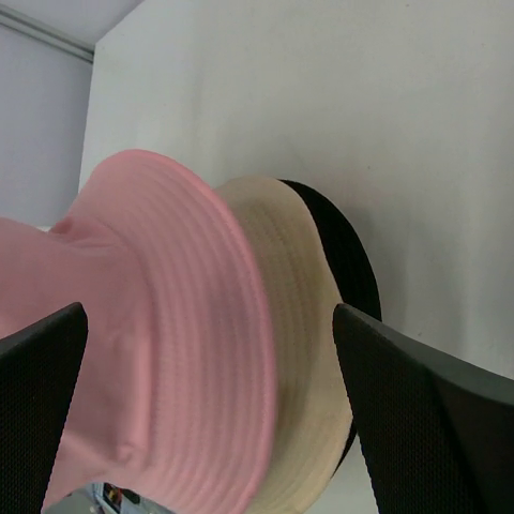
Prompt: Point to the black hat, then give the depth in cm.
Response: (349, 257), 28.8 centimeters

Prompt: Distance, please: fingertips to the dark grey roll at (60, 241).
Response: not found

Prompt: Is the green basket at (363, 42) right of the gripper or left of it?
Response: green basket not found

